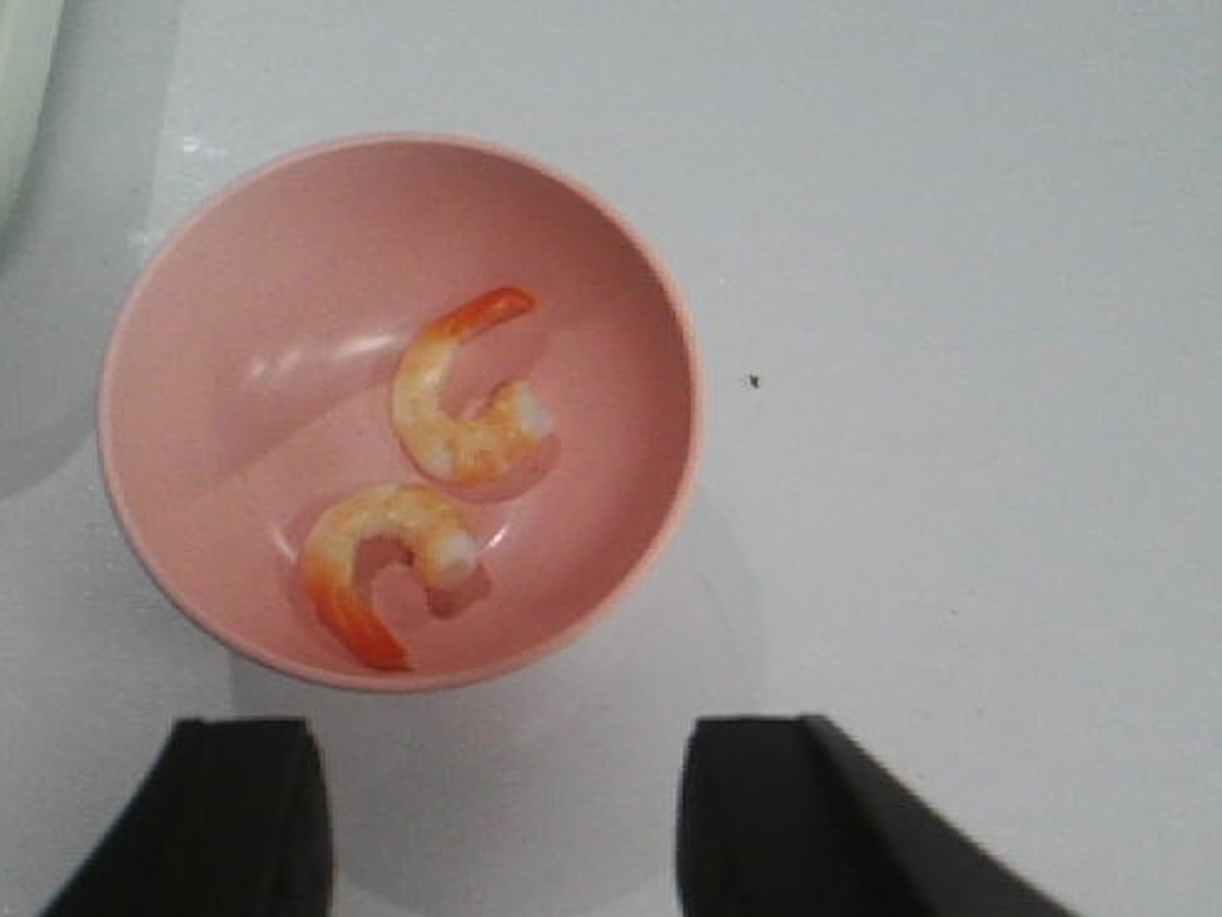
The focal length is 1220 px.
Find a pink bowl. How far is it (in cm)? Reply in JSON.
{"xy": [269, 321], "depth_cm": 31.3}
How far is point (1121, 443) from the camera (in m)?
0.33
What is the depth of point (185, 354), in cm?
29.5
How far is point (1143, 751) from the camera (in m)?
0.30
